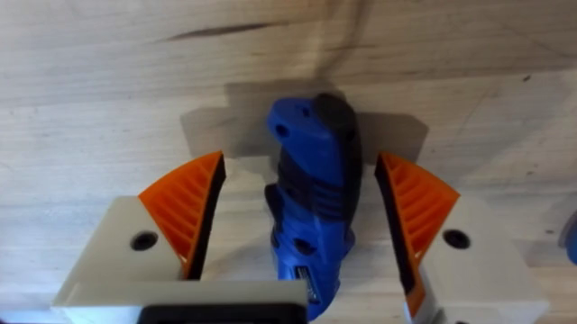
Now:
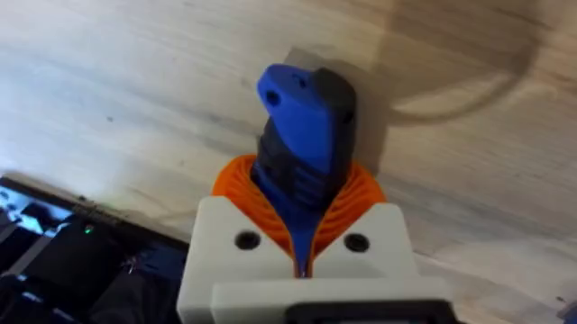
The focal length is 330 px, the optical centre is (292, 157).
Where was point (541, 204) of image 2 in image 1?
[468, 167]
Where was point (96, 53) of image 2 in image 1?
[80, 195]
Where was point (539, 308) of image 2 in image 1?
[537, 247]
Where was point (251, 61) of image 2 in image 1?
[187, 156]
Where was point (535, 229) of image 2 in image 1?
[480, 187]
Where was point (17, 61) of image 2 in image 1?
[31, 222]
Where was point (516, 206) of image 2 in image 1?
[450, 176]
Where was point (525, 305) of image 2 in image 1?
[523, 250]
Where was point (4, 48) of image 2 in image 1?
[18, 217]
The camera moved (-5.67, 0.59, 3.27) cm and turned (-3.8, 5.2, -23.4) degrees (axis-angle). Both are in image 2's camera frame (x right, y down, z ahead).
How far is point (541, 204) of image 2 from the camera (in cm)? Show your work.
In image 1: (468, 167)
Lens distortion: small
With the camera's turn undone = (468, 167) rotated by (3.8, -5.2, 23.4) degrees = (418, 206)
Shift in x = 418 − 541 = -123 px
Pixels from centre = 418 − 292 = 126 px
Depth = (focal length × move right − pixels from centre × move ahead) / shift = (330 × (-5.67) − 126 × 3.27) / (-123) = (-1871.1 − 412.02) / (-123) = -2283.12 / (-123) = 18.6 cm
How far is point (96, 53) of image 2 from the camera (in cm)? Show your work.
In image 1: (80, 195)
Lens distortion: small
With the camera's turn undone = (80, 195) rotated by (3.8, -5.2, 23.4) degrees = (42, 76)
Shift in x = 42 − 96 = -54 px
Pixels from centre = 42 − 292 = -250 px
Depth = (focal length × move right − pixels from centre × move ahead) / shift = (330 × (-5.67) − (-250) × 3.27) / (-54) = (-1871.1 − (-817.5)) / (-54) = -1053.6 / (-54) = 19.5 cm
